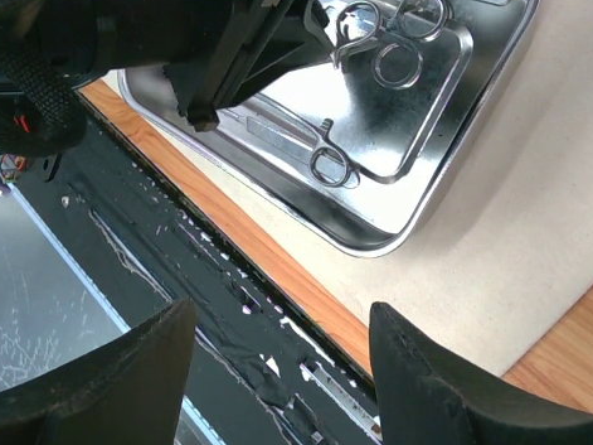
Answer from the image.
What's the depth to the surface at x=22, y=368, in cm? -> 51.7 centimeters
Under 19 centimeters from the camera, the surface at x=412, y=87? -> no
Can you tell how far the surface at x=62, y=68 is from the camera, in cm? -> 16.9 centimeters
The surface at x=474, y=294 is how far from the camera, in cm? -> 26.1 centimeters
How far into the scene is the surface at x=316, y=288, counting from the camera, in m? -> 0.318 meters
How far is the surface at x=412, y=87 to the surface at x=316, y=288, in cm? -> 13.5 centimeters
